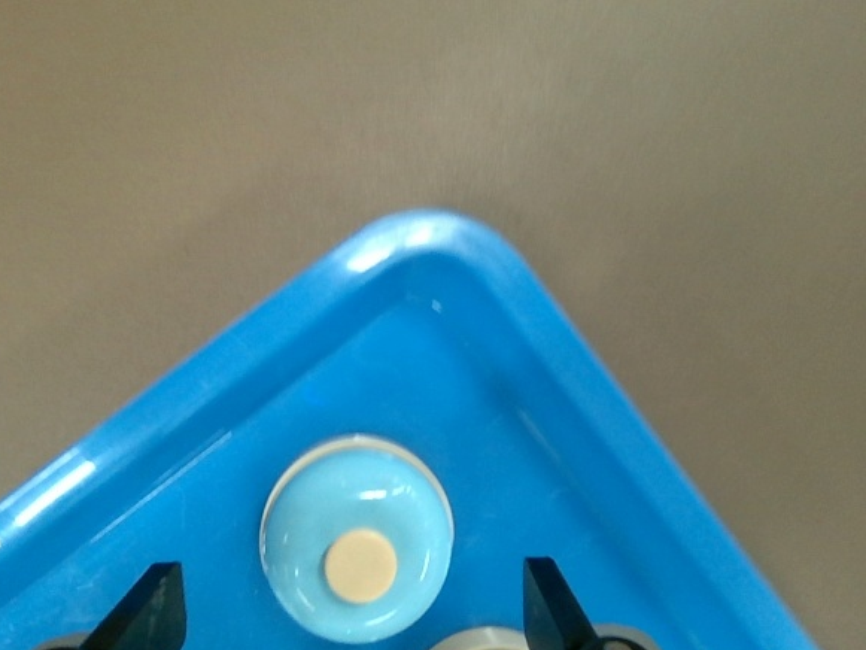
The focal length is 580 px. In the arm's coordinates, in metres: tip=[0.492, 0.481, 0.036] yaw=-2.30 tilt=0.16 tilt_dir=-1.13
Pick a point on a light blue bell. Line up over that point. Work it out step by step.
Light blue bell: at (358, 558)
Going straight down, the gripper lands at: (354, 568)
Error right in the picture ≈ 0.002 m
Error up in the picture ≈ 0.003 m
Picture right, in the arm's axes = (cos(yaw), sin(yaw)) = (cos(-2.30), sin(-2.30)) = (-0.666, -0.746)
Picture up, in the arm's axes = (-sin(yaw), cos(yaw)) = (0.746, -0.666)
Move = error right × picture right + error up × picture up = 0.002 × (-0.666, -0.746) + 0.003 × (0.746, -0.666) = (0.001, -0.003) m
Target = tip + move = (0.492, 0.481) + (0.001, -0.003) = (0.493, 0.478) m
Distance to move = √(0.001² + (-0.003)²) = 0.003 m
Lined up to begin with (within 0.02 m)? 0.003 < 0.02, so yes
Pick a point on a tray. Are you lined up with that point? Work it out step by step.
Tray: at (419, 240)
Going straight down, the gripper lands at: (354, 568)
Error right in the picture ≈ 0.022 m
Error up in the picture ≈ 0.096 m
Picture right, in the arm's axes = (cos(yaw), sin(yaw)) = (cos(-2.30), sin(-2.30)) = (-0.666, -0.746)
Picture up, in the arm's axes = (-sin(yaw), cos(yaw)) = (0.746, -0.666)
Move = error right × picture right + error up × picture up = 0.022 × (-0.666, -0.746) + 0.096 × (0.746, -0.666) = (0.057, -0.080) m
Target = tip + move = (0.492, 0.481) + (0.057, -0.080) = (0.549, 0.401) m
Distance to move = √(0.057² + (-0.080)²) = 0.098 m
Lined up (within 0.02 m)? 0.098 ≥ 0.02, so no
